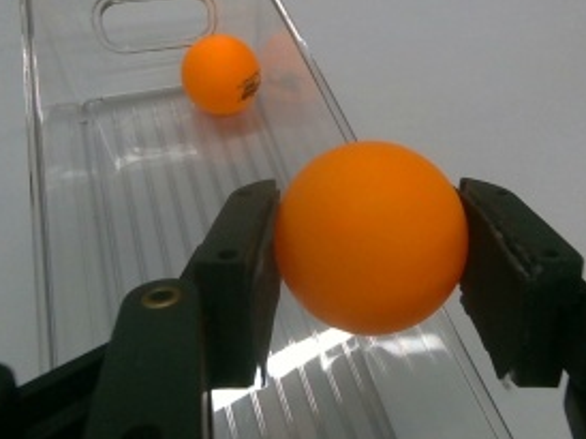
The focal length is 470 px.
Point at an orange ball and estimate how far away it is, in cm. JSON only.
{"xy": [366, 238], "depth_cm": 7.1}
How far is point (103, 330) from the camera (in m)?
0.183
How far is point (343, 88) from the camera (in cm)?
27.9
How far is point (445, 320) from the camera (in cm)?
20.5
